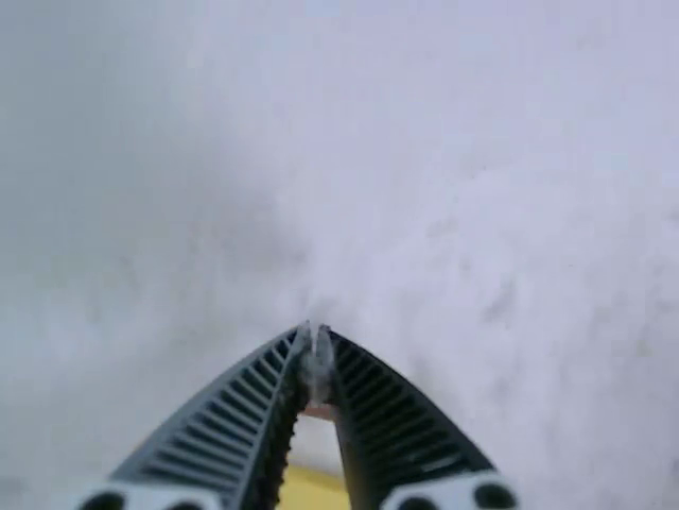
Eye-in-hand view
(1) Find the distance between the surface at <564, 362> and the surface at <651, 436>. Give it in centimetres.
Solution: 4.1 cm.
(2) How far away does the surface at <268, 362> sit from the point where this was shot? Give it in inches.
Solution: 4.4 in.
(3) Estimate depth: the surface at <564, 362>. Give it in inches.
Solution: 6.1 in.
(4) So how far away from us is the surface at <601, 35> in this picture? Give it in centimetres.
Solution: 15.3 cm.
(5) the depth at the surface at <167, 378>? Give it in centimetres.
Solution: 14.5 cm.
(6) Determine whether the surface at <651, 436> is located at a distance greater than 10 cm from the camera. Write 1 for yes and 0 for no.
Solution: 1
